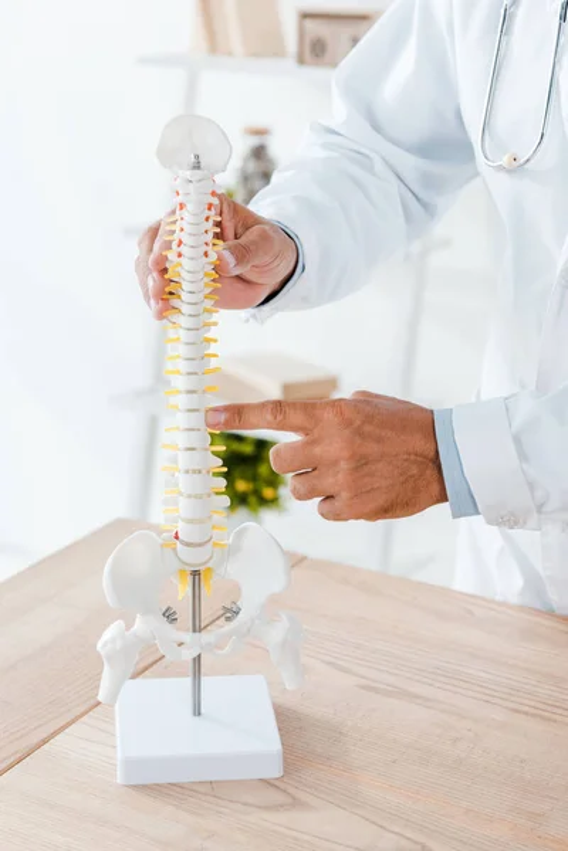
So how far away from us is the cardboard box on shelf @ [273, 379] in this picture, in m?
Roughly 2.39 m

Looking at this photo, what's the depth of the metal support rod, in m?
Roughly 1.26 m

